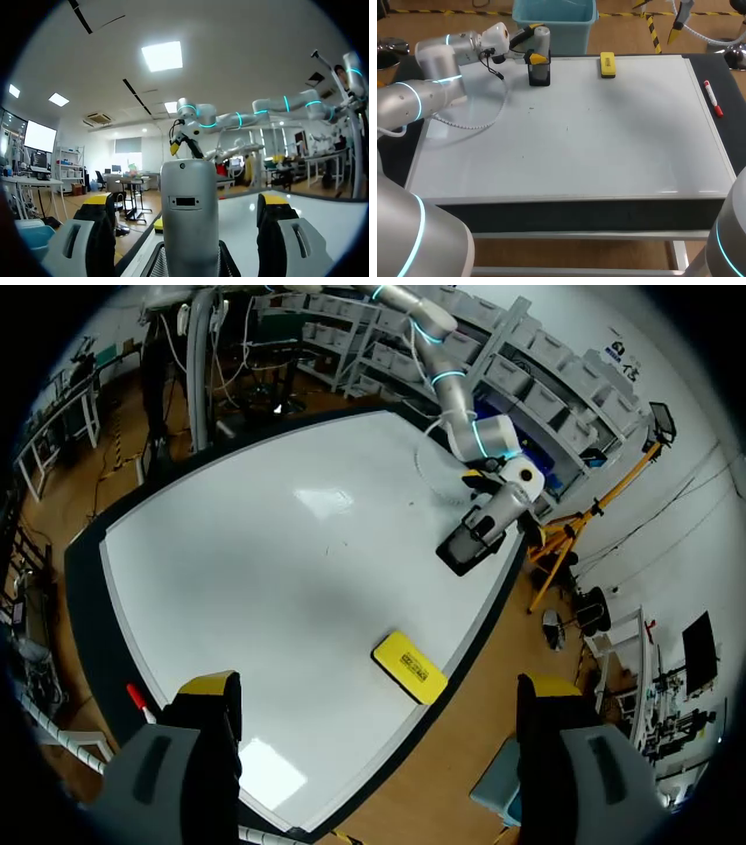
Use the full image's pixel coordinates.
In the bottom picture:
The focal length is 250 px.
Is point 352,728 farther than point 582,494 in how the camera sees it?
No

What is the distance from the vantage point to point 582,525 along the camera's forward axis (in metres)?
1.475

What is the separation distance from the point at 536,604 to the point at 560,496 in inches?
39.99

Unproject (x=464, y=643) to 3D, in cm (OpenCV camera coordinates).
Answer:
(14.3, 12.2, 38.1)

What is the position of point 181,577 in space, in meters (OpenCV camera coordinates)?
(-0.288, 0.011, 0.272)

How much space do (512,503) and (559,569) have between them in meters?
1.977

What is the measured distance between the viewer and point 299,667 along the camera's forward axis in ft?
0.930

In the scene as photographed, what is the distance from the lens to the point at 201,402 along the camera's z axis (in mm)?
687

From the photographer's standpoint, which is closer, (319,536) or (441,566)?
(319,536)

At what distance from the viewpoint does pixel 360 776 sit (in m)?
0.234

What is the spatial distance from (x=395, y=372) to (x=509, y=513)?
222.9cm

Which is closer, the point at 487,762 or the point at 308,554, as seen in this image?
the point at 308,554

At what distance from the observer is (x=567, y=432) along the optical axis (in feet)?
3.734

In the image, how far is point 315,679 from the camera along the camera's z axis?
0.928ft

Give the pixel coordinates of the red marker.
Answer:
(135, 694)

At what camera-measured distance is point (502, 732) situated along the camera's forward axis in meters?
1.093

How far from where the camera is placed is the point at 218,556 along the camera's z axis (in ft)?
1.017

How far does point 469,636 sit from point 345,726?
24.9 centimetres
